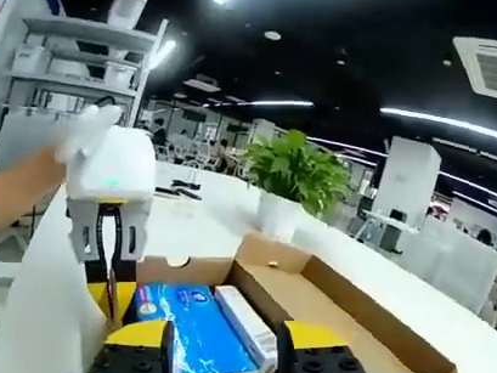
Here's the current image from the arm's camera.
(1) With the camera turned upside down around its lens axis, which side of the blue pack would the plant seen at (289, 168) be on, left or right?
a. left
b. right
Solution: a
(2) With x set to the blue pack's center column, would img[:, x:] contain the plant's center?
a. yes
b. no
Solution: a
